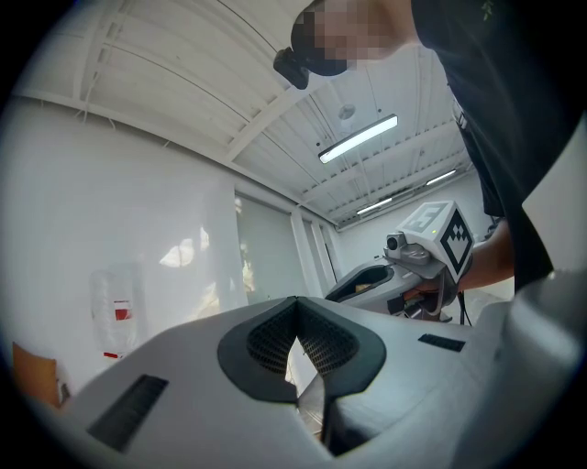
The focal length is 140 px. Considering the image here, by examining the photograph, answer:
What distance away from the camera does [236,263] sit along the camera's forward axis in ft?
4.815

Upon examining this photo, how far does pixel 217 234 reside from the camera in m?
1.408

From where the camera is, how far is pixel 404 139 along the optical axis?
6.389 ft

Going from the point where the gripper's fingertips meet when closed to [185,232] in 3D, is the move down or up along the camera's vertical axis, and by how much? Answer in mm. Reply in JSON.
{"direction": "up", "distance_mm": 56}

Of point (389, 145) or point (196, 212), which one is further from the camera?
point (389, 145)

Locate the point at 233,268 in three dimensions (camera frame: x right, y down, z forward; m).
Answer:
(-0.646, 0.398, 1.418)

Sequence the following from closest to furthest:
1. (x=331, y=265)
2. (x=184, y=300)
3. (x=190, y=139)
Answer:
(x=184, y=300), (x=190, y=139), (x=331, y=265)

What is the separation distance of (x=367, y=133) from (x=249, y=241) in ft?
7.151

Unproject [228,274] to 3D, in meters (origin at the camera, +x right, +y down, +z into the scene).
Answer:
(-0.669, 0.441, 1.346)

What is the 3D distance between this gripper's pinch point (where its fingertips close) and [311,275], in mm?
2874

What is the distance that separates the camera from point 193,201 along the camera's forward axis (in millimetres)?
1271

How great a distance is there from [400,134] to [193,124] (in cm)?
322.7

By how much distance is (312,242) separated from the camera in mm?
3703

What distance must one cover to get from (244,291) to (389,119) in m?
2.707

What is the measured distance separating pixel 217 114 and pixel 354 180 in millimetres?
3033

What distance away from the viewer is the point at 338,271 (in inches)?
163.11

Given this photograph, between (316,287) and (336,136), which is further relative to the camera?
(316,287)

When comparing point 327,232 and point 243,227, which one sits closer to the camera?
point 243,227

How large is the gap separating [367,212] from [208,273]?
4.863 m

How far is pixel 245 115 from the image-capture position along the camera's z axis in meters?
1.277

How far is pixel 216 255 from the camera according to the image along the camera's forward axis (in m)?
1.313

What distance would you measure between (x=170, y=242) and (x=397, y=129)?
352.7 cm

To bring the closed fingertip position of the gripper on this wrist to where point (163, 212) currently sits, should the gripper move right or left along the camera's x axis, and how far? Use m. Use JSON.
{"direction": "left", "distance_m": 1.176}

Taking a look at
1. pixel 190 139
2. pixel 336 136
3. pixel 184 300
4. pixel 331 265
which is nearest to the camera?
pixel 184 300

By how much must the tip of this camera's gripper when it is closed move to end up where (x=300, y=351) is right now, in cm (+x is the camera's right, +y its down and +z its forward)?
(6.2, 102.8, 91.8)

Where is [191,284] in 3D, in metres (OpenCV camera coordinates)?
(-0.876, 0.451, 1.000)

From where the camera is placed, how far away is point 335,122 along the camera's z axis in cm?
157.5
